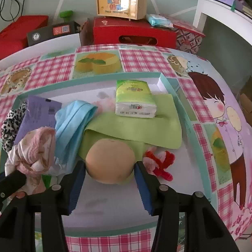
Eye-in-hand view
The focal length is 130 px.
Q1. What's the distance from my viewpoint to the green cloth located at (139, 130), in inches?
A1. Depth: 5.7in.

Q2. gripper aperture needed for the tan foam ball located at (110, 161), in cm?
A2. I'd say 4.8cm.

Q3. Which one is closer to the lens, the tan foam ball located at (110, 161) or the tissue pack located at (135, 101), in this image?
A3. The tan foam ball, it seems.

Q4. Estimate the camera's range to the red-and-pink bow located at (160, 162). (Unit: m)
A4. 0.132m from the camera.

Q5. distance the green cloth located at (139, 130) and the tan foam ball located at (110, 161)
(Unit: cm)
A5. Roughly 5.6cm in a straight line.

